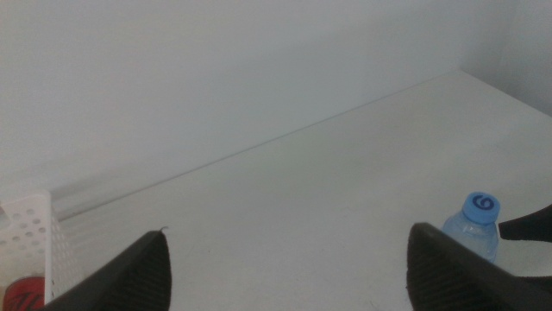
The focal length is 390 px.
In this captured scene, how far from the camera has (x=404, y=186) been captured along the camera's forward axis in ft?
2.082

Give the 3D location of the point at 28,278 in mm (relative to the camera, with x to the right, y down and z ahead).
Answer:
(-338, 163, 525)

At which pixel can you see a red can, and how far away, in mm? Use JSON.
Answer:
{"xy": [21, 295], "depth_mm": 504}

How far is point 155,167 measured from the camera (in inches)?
26.52

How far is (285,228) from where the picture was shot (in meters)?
0.591

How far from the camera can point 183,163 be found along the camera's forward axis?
2.286 ft

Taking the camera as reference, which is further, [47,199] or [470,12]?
[470,12]

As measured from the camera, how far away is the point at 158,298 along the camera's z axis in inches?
4.19

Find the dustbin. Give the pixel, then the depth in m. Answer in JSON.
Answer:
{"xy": [26, 233], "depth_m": 0.502}

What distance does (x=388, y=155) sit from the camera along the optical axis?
69.2 cm

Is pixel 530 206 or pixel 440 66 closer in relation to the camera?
pixel 530 206

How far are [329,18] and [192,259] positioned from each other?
0.441 meters

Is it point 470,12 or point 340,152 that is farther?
point 470,12

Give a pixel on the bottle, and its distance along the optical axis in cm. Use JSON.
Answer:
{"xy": [473, 226], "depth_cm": 44.1}

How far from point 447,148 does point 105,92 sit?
0.565m

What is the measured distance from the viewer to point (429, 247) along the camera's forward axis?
0.334 ft

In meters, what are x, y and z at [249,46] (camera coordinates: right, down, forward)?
(-0.048, -0.176, 0.617)

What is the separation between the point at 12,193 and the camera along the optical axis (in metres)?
0.581

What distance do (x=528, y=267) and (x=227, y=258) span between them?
40.1 centimetres

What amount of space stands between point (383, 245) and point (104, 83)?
1.485ft
